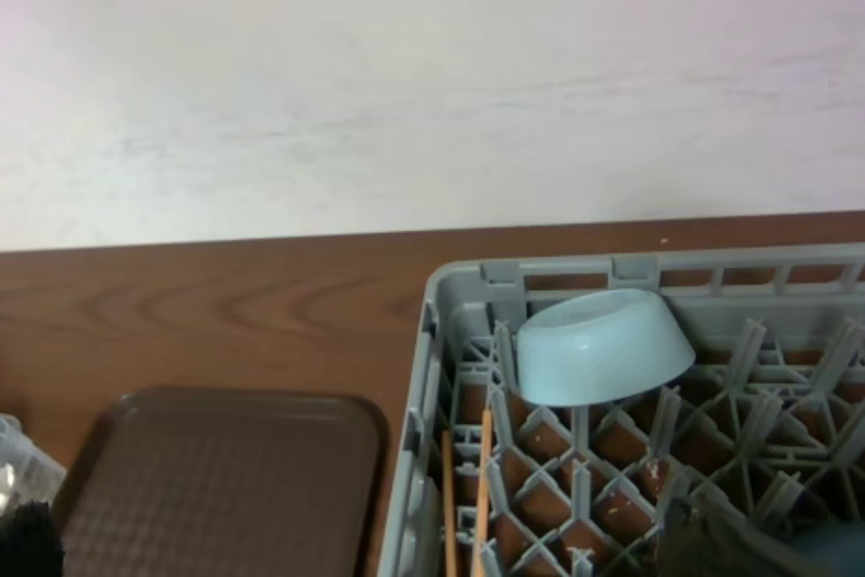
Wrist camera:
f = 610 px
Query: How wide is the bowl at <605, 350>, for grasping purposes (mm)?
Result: approx. 104 millimetres
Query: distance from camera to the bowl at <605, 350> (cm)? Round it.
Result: approx. 38 centimetres
